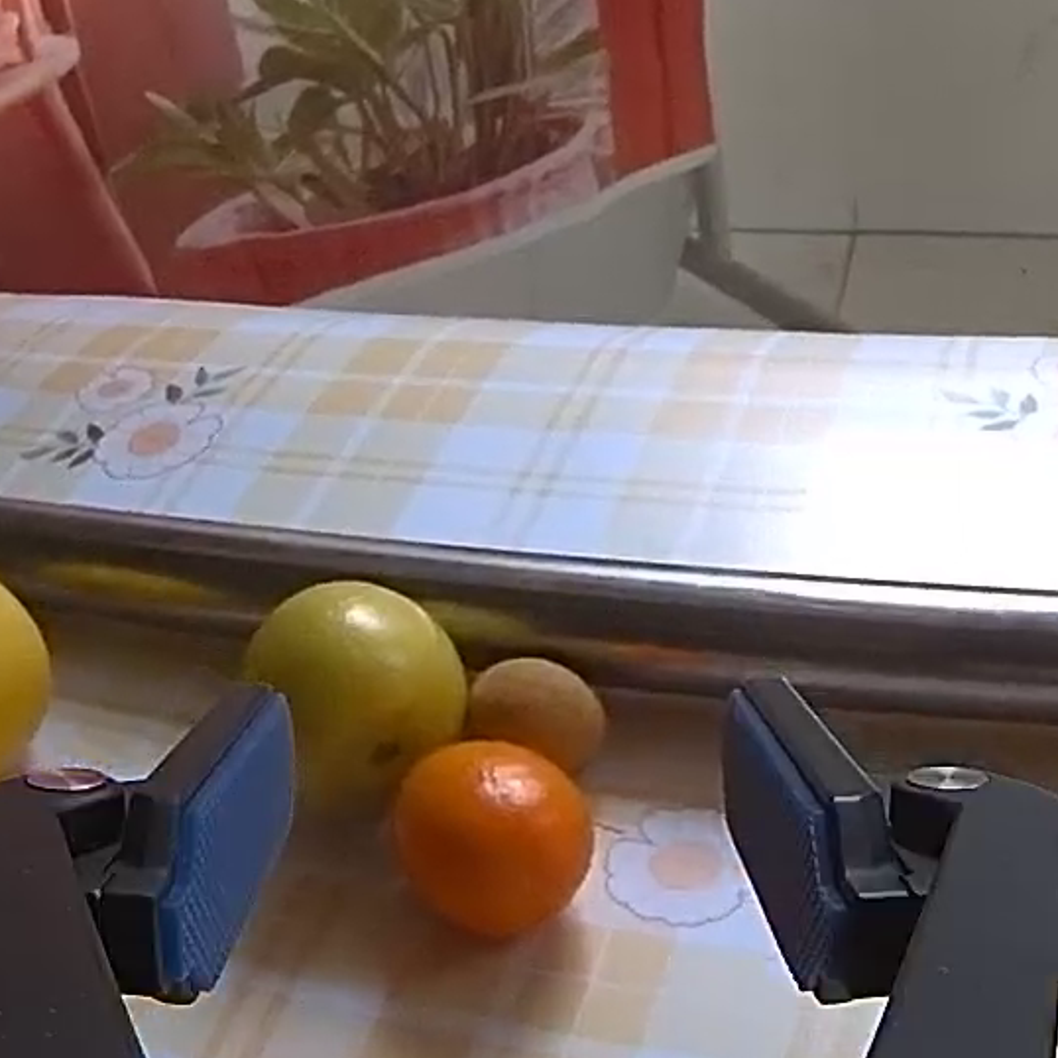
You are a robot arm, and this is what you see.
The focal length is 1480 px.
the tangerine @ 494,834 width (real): 38 mm
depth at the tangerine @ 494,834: 256 mm
